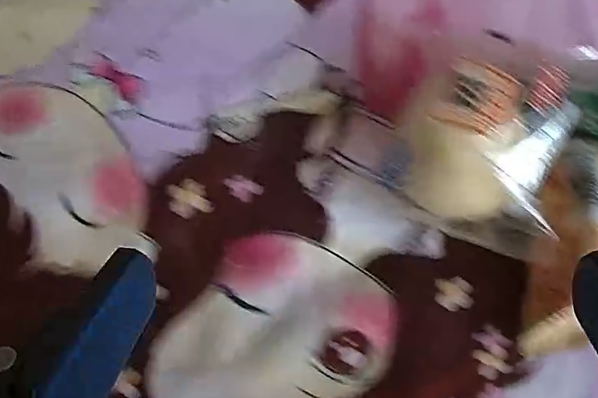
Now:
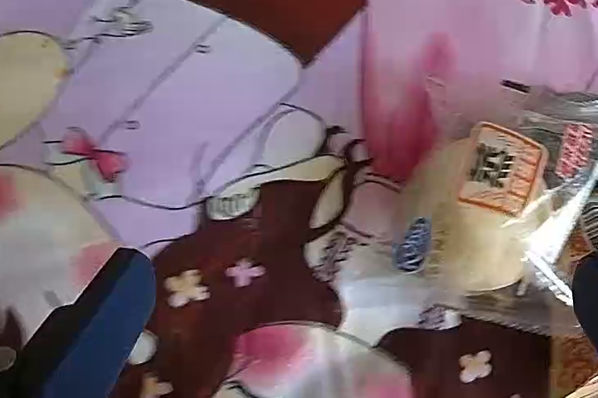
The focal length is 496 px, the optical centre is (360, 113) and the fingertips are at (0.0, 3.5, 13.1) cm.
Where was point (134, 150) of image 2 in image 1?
[153, 77]
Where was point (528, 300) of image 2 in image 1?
[505, 227]
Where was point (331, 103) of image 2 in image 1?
[331, 47]
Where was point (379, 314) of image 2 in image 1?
[366, 234]
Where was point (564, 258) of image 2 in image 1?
[543, 195]
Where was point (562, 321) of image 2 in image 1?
[539, 249]
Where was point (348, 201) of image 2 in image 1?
[342, 132]
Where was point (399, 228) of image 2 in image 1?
[388, 159]
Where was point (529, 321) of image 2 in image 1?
[505, 245]
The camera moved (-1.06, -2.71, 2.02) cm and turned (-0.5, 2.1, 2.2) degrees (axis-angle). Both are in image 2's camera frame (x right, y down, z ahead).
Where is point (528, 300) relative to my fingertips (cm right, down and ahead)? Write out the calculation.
In image 1: (505, 227)
Lens distortion: too large to triangulate
Depth by eye ≈ 15.9 cm
Right of the camera ≈ 5.9 cm
Down from the camera ≈ 6.6 cm
Offset = (right, down, depth) - fingertips = (5.9, 6.6, 15.9) - (0.0, 3.5, 13.1) = (5.9, 3.1, 2.8) cm
Would the fingertips close on that exact spot? no
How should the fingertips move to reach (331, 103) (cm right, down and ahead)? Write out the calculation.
In image 1: (331, 47)
Lens distortion: small
Without the rotation = (331, 47) rotated by (0.5, -2.1, -2.2) degrees = (310, 44)
Disparity in y = 44 - 103 = -59 px
Pixels from centre = 44 - 113 = -69 px
Depth = (focal length × move down - pixels from centre × move ahead) / disparity = (496 × (-2.71) - (-69) × 2.02) / (-59) = (-1344.16 - (-139.38)) / (-59) = -1204.78 / (-59) = 20.4 cm
Right of the camera = (x - centre x) × depth / focal length = (331 - 360) × 20.4 / 496 = -1.2 cm
Down from the camera = (y - centre y) × depth / focal length = (103 - 113) × 20.4 / 496 = -0.4 cm
Offset = (right, down, depth) - fingertips = (-1.2, -0.4, 20.4) - (0.0, 3.5, 13.1) = (-1.2, -3.9, 7.3) cm
Would the fingertips close on that exact spot? no
